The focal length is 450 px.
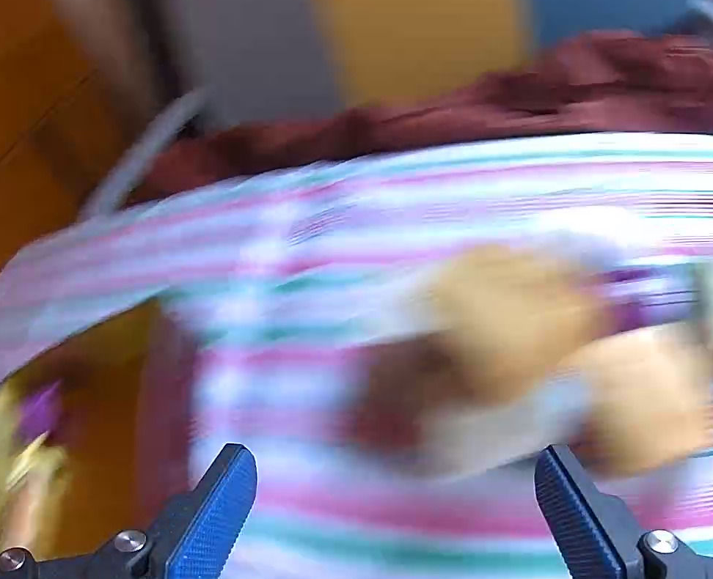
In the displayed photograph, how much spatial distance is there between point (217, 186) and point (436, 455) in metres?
0.40

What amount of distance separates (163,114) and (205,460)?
899mm

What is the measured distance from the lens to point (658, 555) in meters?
0.06

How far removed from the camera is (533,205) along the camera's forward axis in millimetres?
311

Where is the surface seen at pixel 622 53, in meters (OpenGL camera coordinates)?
(0.319, 0.303, -0.435)

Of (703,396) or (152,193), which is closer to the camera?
(703,396)

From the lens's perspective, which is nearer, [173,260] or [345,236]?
[345,236]

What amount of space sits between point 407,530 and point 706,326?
0.19 metres

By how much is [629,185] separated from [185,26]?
3.220 feet

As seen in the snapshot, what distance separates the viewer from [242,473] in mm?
106

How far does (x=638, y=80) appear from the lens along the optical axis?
0.44m

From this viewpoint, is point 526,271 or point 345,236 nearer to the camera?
point 526,271

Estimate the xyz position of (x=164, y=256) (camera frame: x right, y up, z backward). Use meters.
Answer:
(-0.199, 0.037, -0.441)

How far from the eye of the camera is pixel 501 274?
0.17m

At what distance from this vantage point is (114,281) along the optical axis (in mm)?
454

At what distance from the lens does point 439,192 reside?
352mm

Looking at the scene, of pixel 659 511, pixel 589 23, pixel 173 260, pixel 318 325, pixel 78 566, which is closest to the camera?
pixel 78 566

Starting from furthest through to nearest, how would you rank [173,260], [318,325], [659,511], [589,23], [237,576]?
[589,23] → [173,260] → [318,325] → [237,576] → [659,511]

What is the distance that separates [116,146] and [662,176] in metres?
1.51

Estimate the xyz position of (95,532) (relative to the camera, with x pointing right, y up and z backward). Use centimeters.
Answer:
(-19.4, -16.9, -25.4)

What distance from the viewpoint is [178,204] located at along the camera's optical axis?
0.51m

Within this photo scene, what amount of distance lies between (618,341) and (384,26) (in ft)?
2.69

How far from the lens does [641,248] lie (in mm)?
235
